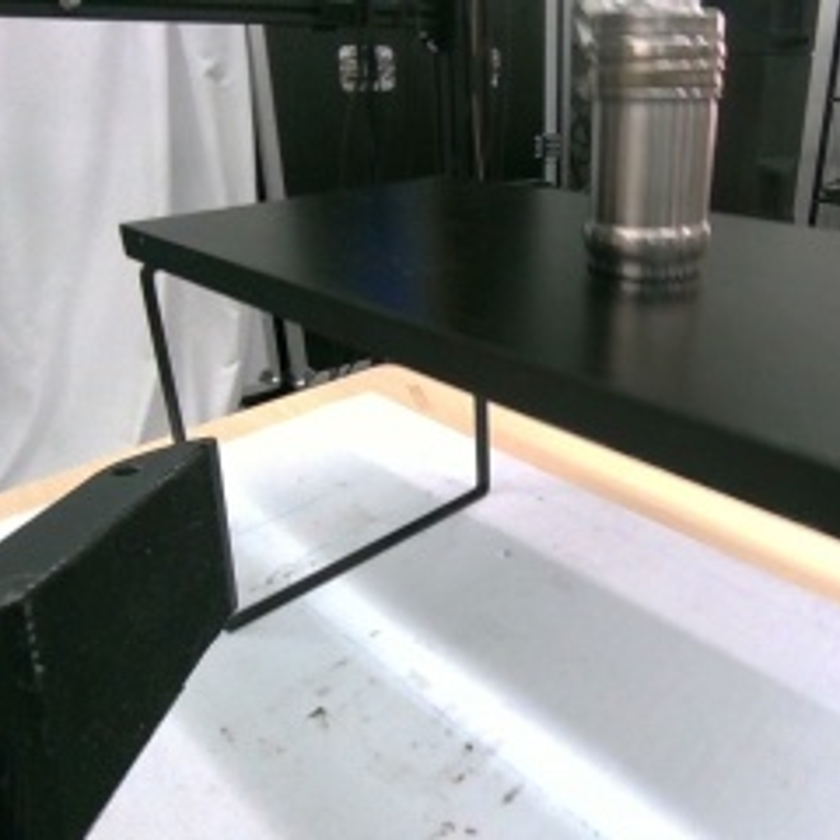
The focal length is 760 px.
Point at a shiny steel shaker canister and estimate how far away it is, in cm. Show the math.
Pixel: (656, 47)
Edges: (591, 146), (710, 149)
Size in pixels = sqrt((710 - 591)^2 + (149 - 146)^2) = 119 px
Physical size ≈ 3.7 cm
Depth = focal length * physical size / size in pixels = 760 * 3.7 / 119 = 23.6 cm
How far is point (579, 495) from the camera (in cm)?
53.8
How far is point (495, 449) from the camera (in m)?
0.602
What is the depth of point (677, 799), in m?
0.319
